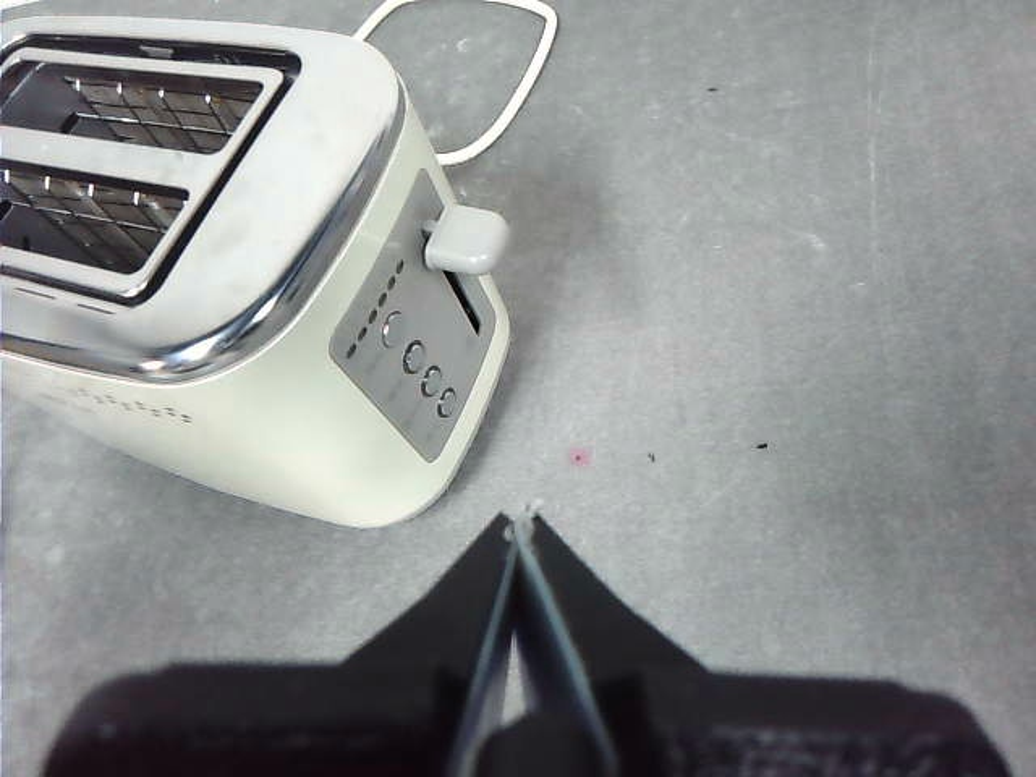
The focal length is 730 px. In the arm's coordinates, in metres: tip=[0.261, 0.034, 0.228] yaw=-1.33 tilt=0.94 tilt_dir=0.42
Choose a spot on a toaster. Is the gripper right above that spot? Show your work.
Toaster: pixel (250, 292)
Where the gripper would land: (642, 705)
Error right in the image ≈ -0.095 m
Error up in the image ≈ 0.093 m
Image right, in the arm's axes = (cos(yaw), sin(yaw)) = (cos(-1.33), sin(-1.33)) = (0.238, -0.971)
Image up, in the arm's axes = (-sin(yaw), cos(yaw)) = (0.971, 0.238)
Move = error right × image right + error up × image up = -0.095 × (0.238, -0.971) + 0.093 × (0.971, 0.238) = (0.068, 0.114) m
Target = tip + move = (0.261, 0.034) + (0.068, 0.114) = (0.329, 0.148) m
Length of the move = √(0.068² + 0.114²) = 0.133 m
Lined up (within 0.02 m)? 0.133 ≥ 0.02, so no
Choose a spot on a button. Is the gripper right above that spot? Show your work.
Button: pixel (433, 376)
Where the gripper would land: (642, 705)
Error right in the image ≈ -0.071 m
Error up in the image ≈ 0.118 m
Image right, in the arm's axes = (cos(yaw), sin(yaw)) = (cos(-1.33), sin(-1.33)) = (0.238, -0.971)
Image up, in the arm's axes = (-sin(yaw), cos(yaw)) = (0.971, 0.238)
Move = error right × image right + error up × image up = -0.071 × (0.238, -0.971) + 0.118 × (0.971, 0.238) = (0.098, 0.097) m
Target = tip + move = (0.261, 0.034) + (0.098, 0.097) = (0.359, 0.131) m
Length of the move = √(0.098² + 0.097²) = 0.138 m
Lined up (within 0.02 m)? 0.138 ≥ 0.02, so no
